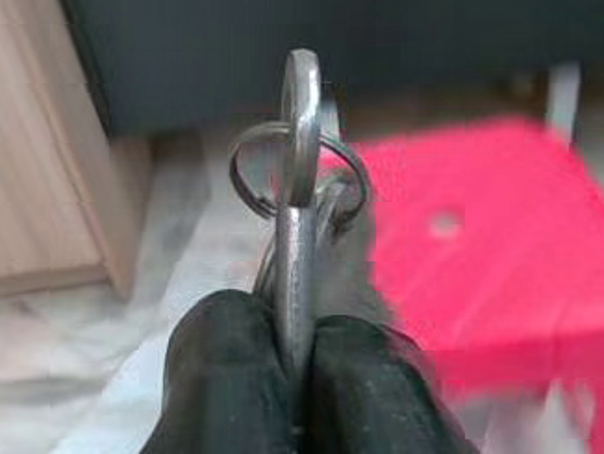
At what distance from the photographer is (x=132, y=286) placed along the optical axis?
4.084 feet

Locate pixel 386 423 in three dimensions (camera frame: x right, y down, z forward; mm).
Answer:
(7, 17, 66)

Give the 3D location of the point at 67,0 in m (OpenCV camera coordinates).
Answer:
(-0.336, -0.322, 1.072)

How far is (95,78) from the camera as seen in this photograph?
45.18 inches

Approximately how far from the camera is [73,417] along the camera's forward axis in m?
1.044

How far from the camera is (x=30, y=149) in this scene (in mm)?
1039

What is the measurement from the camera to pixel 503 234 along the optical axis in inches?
24.12

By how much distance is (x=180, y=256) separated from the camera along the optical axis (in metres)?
1.302

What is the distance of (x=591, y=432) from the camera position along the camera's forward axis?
1.997 feet

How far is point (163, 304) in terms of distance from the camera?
3.983ft

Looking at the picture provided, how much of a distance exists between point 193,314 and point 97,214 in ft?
3.532

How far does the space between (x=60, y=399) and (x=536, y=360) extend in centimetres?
76.1

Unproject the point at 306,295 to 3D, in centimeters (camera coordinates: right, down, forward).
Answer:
(0.0, 0.8, 8.7)

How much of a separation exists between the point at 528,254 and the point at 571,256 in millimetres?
30

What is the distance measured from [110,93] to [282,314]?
44.88 inches

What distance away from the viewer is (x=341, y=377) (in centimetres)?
7.4
